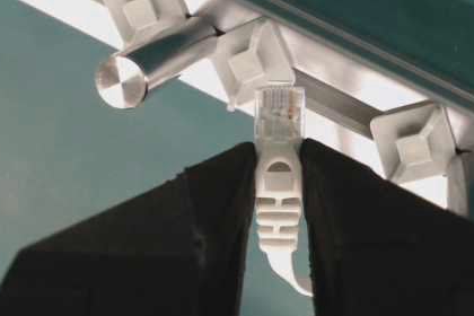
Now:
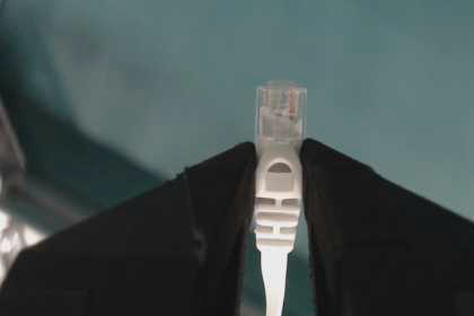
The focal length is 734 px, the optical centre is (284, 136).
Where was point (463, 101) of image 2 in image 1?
out of view
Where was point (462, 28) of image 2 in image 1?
out of view
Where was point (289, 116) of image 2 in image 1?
moved
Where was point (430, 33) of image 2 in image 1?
out of view
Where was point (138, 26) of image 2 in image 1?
out of view
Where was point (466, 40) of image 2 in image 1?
out of view
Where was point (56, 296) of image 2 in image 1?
on the gripper
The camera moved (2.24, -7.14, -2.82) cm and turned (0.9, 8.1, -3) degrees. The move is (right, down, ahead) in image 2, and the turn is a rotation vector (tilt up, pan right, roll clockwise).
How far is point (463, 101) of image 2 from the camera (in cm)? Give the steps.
Match in image 1: out of view, so can't triangulate
Depth by eye ≈ 22.8 cm
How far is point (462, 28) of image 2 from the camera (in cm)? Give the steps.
Match in image 1: out of view, so can't triangulate
Depth by eye ≈ 22.2 cm
